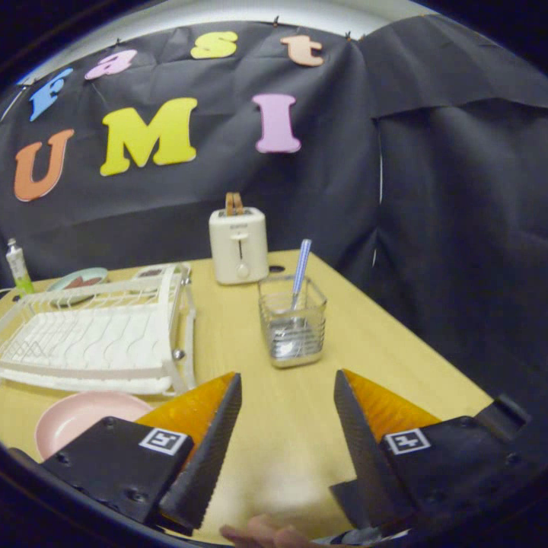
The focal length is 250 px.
A grasp on the cream toaster near (239, 244) requires a jaw opening of about 11.6 centimeters.
Depth-wise, of the white dish rack near (90, 339) and the wooden tabletop near (284, 441), the nearer is the wooden tabletop.
Along the camera's viewing axis, the cream toaster near (239, 244) is 49.4 centimeters out.
